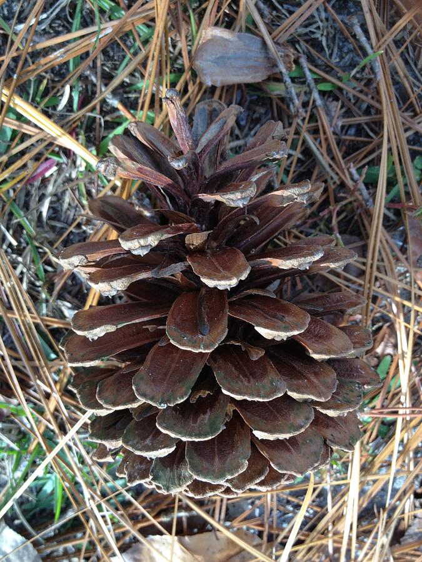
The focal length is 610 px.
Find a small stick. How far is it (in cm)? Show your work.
Position in the image: (365, 45)
Endpoints: (351, 15), (380, 79)
Size in the image = √((380 − 351)² + (79 − 15)²) = 70 px
Physical size ≈ 2.9 cm
Depth = focal length × physical size ÷ size in the image = 610 × 2.9 ÷ 70 = 25.3 cm
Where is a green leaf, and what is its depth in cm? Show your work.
Position in the image: (57, 497)
Endpoints: (56, 522), (57, 476)
Size in the image = √((57 − 56)² + (522 − 476)²) = 46 px
Physical size ≈ 2.0 cm
Depth = focal length × physical size ÷ size in the image = 610 × 2.0 ÷ 46 = 26.5 cm
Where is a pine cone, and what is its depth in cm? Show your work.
Position in the image: (214, 317)
Endpoints: (176, 92), (239, 492)
Size in the image = √((239 − 176)² + (492 − 92)²) = 405 px
Physical size ≈ 13.2 cm
Depth = focal length × physical size ÷ size in the image = 610 × 13.2 ÷ 405 = 19.9 cm
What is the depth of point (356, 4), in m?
0.26
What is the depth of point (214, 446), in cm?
19.5
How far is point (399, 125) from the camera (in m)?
0.25
